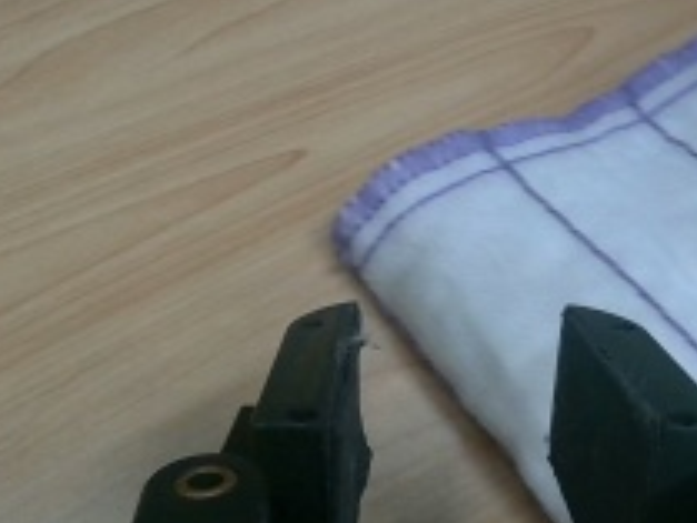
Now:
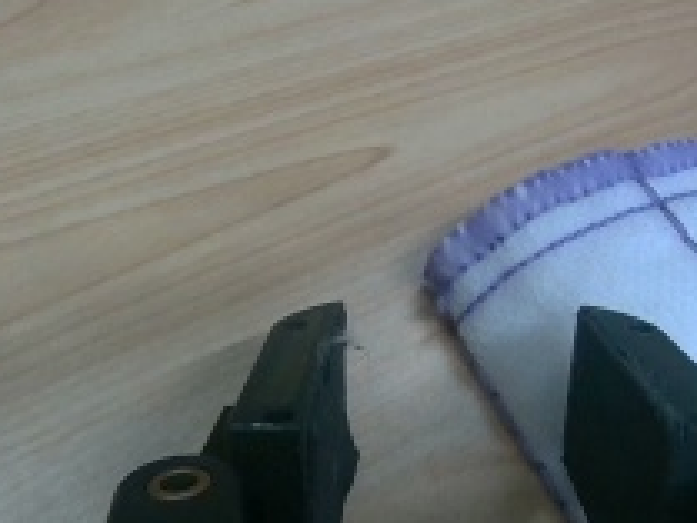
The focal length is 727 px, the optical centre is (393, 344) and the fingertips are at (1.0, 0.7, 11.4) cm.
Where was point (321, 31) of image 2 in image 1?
[246, 69]
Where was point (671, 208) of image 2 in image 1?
[516, 167]
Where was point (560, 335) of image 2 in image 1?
[434, 265]
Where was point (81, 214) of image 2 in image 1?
[68, 222]
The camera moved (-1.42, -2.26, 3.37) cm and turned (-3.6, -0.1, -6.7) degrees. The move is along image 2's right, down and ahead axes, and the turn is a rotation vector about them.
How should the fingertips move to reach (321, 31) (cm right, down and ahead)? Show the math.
Same point in image 1: (246, 69)
Lens distortion: small
With the camera's turn undone = (246, 69) rotated by (3.6, 0.1, 6.7) degrees = (280, 0)
Shift in x = 280 − 321 = -41 px
Pixels from centre = 280 − 393 = -113 px
Depth = (focal length × move right − pixels from centre × move ahead) ÷ shift = (727 × (-1.42) − (-113) × 3.37) ÷ (-41) = (-1032.34 − (-380.81)) ÷ (-41) = -651.53 ÷ (-41) = 15.9 cm
Right of the camera = (x − centre x) × depth ÷ focal length = (321 − 393) × 15.9 ÷ 727 = -1.6 cm
Down from the camera = (y − centre y) × depth ÷ focal length = (31 − 344) × 15.9 ÷ 727 = -6.8 cm
From the fingertips = (right, down, depth) − fingertips = (-1.6, -6.8, 15.9) − (1.0, 0.7, 11.4) = (-2.6, -7.5, 4.5) cm
Would the fingertips close on that exact spot? no
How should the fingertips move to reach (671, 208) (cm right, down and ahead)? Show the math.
Same point in image 1: (516, 167)
Lens distortion: small
With the camera's turn undone = (516, 167) rotated by (3.6, 0.1, 6.7) degrees = (542, 134)
Shift in x = 542 − 671 = -129 px
Pixels from centre = 542 − 393 = 149 px
Depth = (focal length × move right − pixels from centre × move ahead) ÷ shift = (727 × (-1.42) − 149 × 3.37) ÷ (-129) = (-1032.34 − 502.13) ÷ (-129) = -1534.47 ÷ (-129) = 11.9 cm
Right of the camera = (x − centre x) × depth ÷ focal length = (671 − 393) × 11.9 ÷ 727 = 4.6 cm
Down from the camera = (y − centre y) × depth ÷ focal length = (208 − 344) × 11.9 ÷ 727 = -2.2 cm
From the fingertips = (right, down, depth) − fingertips = (4.6, -2.2, 11.9) − (1.0, 0.7, 11.4) = (3.6, -2.9, 0.5) cm
Would the fingertips close on that exact spot? no
